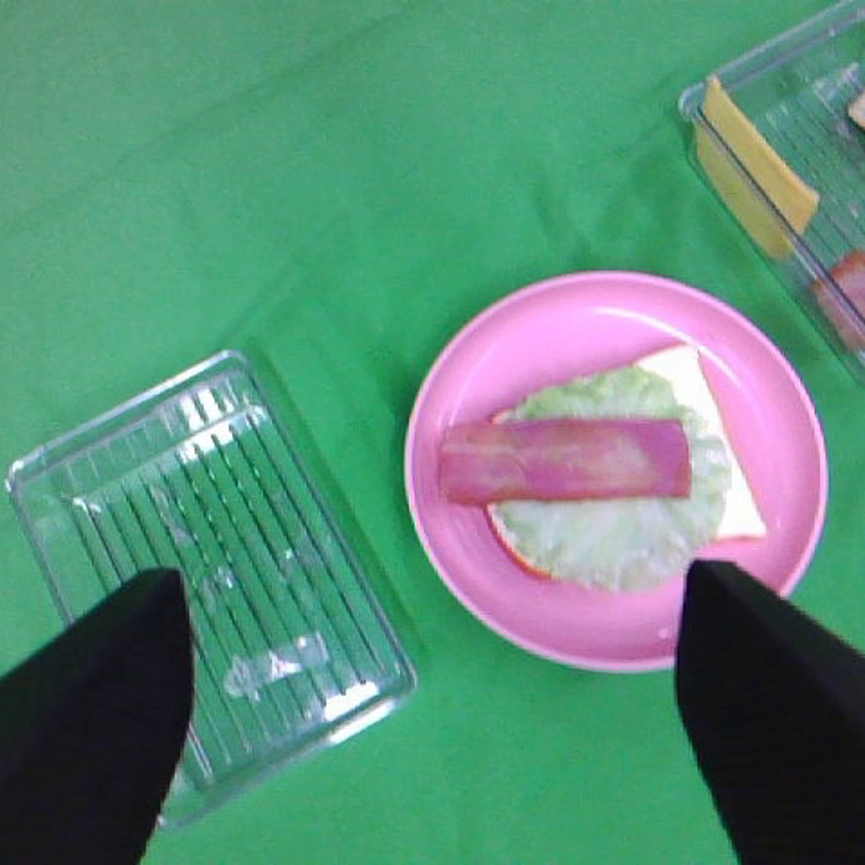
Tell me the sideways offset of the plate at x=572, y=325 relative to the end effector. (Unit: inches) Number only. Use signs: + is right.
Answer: 3.3
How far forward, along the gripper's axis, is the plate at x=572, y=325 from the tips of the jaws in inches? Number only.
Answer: 14.4
